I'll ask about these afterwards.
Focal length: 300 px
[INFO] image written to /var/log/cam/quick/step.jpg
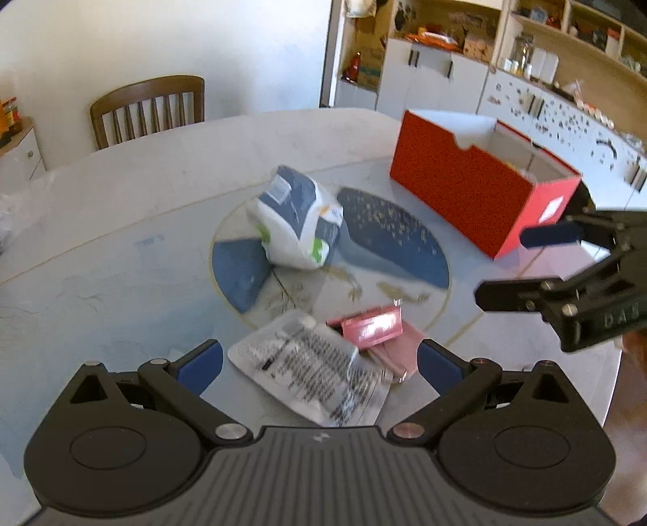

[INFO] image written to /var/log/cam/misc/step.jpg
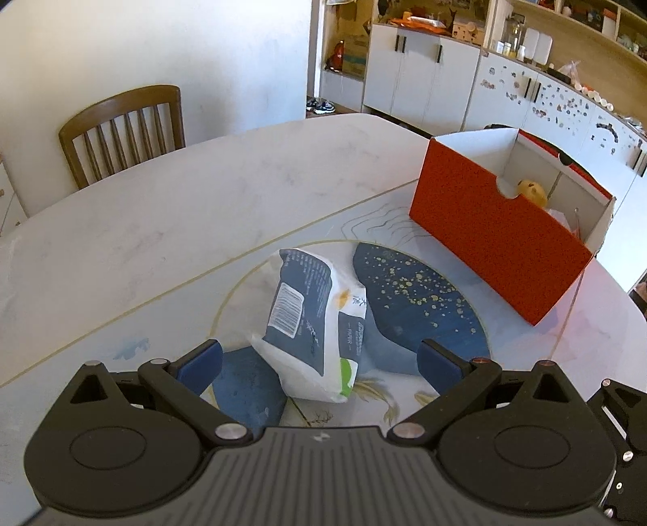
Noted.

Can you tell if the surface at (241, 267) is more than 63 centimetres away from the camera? no
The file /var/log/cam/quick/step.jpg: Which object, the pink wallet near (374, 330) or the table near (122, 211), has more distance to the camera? table
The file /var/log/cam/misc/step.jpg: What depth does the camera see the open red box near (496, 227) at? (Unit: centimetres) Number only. 26.5
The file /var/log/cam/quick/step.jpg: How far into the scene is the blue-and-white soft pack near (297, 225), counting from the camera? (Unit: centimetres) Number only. 25.8
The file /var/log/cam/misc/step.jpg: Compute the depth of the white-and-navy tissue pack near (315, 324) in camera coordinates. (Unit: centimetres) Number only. 20.0
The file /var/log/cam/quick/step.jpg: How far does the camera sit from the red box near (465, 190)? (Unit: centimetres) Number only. 33.0
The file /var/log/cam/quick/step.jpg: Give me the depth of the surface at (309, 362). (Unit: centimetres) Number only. 19.8
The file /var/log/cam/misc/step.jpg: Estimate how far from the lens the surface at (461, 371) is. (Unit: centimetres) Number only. 9.2
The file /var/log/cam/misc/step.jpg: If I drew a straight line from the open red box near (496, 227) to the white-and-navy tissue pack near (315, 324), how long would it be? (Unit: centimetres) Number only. 20.7
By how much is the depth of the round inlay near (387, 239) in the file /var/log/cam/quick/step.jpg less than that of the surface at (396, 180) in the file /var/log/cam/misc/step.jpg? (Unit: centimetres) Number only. 9.8
